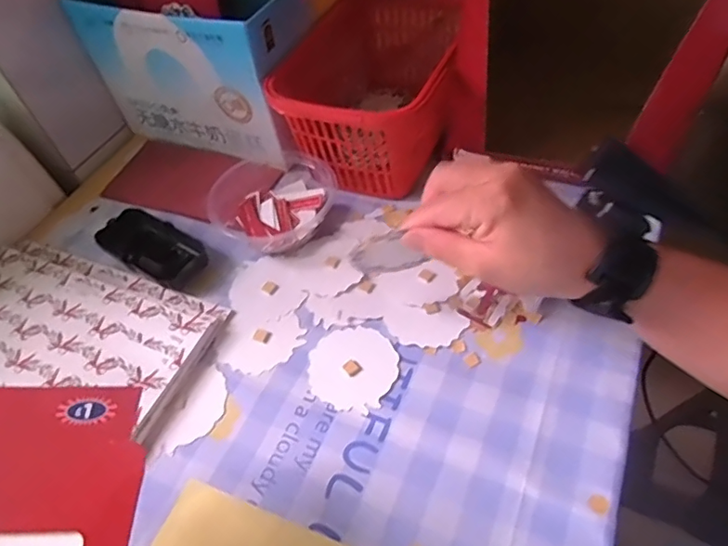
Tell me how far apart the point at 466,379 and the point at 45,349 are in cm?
33.8

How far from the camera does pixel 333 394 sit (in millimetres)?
386

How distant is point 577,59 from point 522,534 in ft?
1.57

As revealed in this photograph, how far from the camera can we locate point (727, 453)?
2.076ft

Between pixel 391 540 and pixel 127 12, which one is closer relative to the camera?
pixel 391 540

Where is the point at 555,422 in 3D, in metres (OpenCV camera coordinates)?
(0.132, 0.102, 0.355)

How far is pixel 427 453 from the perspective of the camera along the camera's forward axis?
13.83 inches

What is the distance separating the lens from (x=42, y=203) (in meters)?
0.54

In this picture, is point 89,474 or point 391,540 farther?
point 391,540

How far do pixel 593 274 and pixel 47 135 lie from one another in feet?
1.76

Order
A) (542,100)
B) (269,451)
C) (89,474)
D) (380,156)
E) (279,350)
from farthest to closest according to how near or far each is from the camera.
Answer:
(542,100) → (380,156) → (279,350) → (269,451) → (89,474)

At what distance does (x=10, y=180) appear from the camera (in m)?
0.51

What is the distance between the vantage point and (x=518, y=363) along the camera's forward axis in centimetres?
38.6

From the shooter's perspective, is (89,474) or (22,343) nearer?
(89,474)

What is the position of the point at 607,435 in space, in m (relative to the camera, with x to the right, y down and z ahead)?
(0.163, 0.109, 0.346)

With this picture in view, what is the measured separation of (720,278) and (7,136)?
24.24 inches

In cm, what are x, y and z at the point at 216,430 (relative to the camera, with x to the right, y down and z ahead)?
(-10.8, 11.5, 37.9)

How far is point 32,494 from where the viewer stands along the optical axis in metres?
0.24

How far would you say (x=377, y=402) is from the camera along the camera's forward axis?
1.240 ft

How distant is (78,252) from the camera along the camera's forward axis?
19.83 inches

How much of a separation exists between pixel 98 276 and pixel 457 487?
0.36m

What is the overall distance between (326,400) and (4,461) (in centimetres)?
19.8

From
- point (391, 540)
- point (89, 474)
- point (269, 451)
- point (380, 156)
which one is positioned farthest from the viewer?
point (380, 156)
